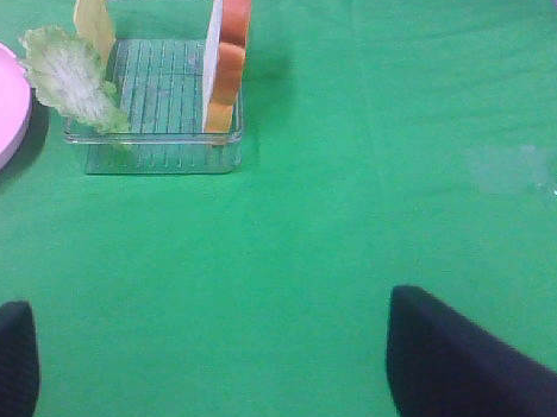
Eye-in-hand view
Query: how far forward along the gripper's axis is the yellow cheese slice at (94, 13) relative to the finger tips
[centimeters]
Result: 43.3 centimeters
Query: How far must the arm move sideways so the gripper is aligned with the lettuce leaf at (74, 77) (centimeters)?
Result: 9.1 centimeters to the left
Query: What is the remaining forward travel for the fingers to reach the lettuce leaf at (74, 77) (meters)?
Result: 0.351 meters
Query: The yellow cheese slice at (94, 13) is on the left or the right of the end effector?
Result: left
